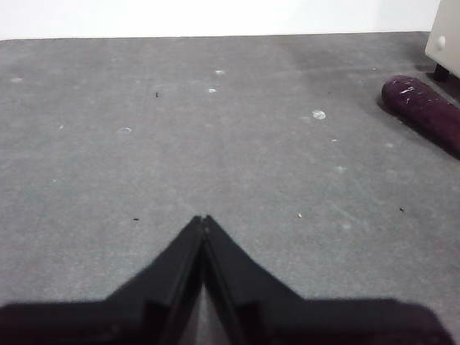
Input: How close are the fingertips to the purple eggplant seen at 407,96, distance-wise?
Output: Approximately 0.394 m
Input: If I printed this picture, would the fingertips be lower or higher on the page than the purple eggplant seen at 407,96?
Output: Lower
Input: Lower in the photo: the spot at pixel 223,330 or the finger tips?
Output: The spot at pixel 223,330
